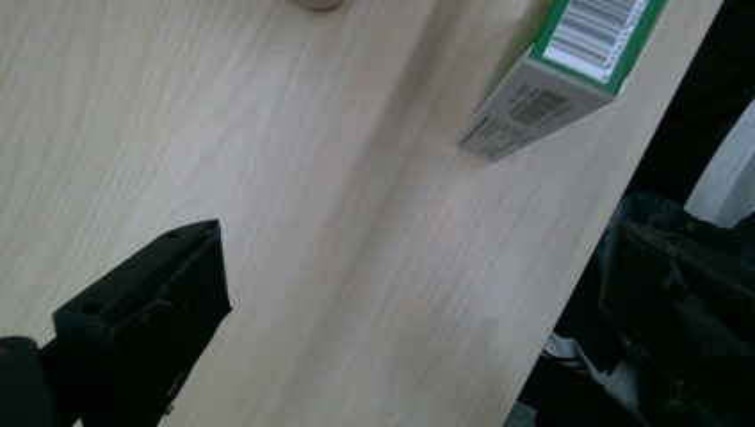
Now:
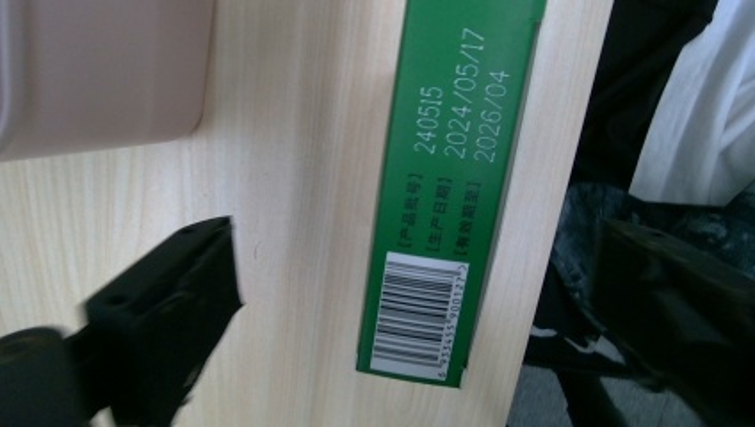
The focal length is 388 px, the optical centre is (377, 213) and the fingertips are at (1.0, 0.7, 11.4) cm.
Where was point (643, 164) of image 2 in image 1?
[700, 190]
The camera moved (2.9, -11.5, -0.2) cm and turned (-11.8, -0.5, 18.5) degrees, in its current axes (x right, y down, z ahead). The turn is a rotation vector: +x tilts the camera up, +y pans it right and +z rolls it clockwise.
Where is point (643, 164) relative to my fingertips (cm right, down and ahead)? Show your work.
Match in image 1: (700, 190)
Lens distortion: small
With the camera's turn undone = (700, 190) rotated by (11.8, 0.5, -18.5) degrees = (688, -3)
Disparity in y = -3 - 164 = -167 px
Pixels from centre = -3 - 213 = -216 px
Depth = (focal length * move down - pixels from centre * move ahead) / disparity = (388 * (-11.5) - (-216) * (-0.2)) / (-167) = (-4462 - 43.2) / (-167) = -4505.2 / (-167) = 27.0 cm
Right of the camera ~ 18.8 cm
Down from the camera ~ -3.5 cm
From the fingertips = (right, down, depth) - fingertips = (18.8, -3.5, 27.0) - (1.0, 0.7, 11.4) = (17.8, -4.2, 15.6) cm
Would closing now pinch that exact spot? no
